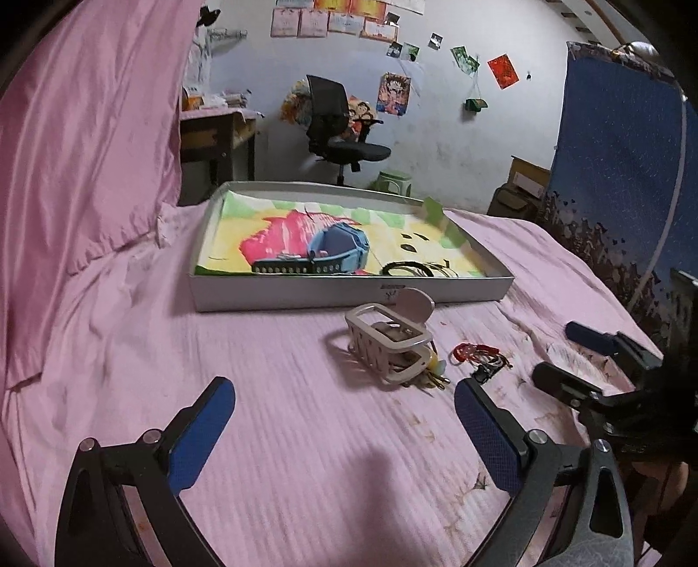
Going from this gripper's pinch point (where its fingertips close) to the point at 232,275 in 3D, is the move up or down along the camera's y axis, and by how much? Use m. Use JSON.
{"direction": "up", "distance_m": 0.055}

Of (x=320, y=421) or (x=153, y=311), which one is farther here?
(x=153, y=311)

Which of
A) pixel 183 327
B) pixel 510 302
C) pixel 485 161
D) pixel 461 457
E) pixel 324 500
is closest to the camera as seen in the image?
pixel 324 500

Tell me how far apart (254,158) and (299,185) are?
176.3cm

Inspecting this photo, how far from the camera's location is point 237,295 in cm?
19.1

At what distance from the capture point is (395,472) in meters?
0.116

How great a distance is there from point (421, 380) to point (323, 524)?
11.6 cm

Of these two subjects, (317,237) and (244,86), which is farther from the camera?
(244,86)

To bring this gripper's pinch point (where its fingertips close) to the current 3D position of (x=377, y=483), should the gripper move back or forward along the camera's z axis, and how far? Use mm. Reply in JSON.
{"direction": "back", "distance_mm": 20}

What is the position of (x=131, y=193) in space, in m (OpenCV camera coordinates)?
(-0.566, -0.294, 0.500)

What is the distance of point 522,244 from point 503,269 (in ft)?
0.971

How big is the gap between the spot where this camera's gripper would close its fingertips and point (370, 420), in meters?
0.038

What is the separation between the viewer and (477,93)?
5.382 ft

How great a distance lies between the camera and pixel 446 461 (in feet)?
0.402

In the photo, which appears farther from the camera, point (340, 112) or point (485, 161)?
point (485, 161)

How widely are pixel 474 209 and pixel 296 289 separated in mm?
2849

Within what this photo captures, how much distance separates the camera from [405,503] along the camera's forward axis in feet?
0.330

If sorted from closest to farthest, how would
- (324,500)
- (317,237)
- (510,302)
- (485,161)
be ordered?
(324,500)
(317,237)
(510,302)
(485,161)

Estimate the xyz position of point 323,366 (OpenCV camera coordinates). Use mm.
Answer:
(-14, 41, 175)

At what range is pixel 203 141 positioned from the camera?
0.702 metres

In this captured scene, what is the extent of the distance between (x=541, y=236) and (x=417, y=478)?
0.753 m

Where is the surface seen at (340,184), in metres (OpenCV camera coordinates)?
(-0.033, -0.846, 1.766)

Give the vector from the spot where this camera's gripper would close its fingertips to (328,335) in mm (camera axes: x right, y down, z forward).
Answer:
(-12, -11, 70)

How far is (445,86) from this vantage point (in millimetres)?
1592

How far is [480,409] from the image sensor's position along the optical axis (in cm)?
8.1

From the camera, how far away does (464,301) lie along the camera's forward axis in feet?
0.908

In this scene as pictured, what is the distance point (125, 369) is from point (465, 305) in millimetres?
320
